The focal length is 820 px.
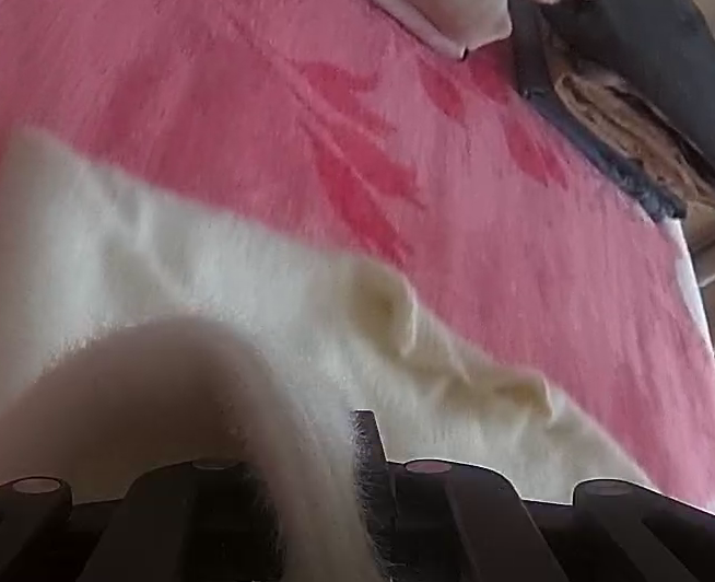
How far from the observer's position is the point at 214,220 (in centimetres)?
30.1

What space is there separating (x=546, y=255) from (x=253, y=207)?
0.258m

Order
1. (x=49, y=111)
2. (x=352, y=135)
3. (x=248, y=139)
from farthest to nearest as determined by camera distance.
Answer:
(x=352, y=135)
(x=248, y=139)
(x=49, y=111)

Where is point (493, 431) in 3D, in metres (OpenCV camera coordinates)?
(0.062, 0.064, 0.364)

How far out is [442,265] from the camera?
0.438 m

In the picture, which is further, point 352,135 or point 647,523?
point 352,135

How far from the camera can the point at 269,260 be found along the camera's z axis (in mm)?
311

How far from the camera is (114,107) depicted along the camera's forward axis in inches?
12.01

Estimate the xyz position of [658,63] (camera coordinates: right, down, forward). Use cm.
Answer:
(24.6, -18.0, 61.6)

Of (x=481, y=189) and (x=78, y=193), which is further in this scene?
(x=481, y=189)

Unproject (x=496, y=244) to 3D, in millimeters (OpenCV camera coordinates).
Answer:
(85, -28, 496)

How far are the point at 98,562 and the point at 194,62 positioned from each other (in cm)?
30.9

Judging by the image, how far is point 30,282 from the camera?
0.711ft

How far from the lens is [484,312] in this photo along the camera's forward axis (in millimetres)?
447

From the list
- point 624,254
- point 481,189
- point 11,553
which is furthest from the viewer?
point 624,254

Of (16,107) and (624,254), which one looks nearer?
(16,107)

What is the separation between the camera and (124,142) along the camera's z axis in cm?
30.3

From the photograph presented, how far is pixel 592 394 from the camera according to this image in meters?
0.493

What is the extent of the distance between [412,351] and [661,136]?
16.52 inches

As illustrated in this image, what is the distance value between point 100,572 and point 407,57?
0.493 m

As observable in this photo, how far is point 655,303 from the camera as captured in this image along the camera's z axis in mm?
638

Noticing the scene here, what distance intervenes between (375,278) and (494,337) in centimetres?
12.7

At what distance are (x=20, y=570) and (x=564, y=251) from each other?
516mm
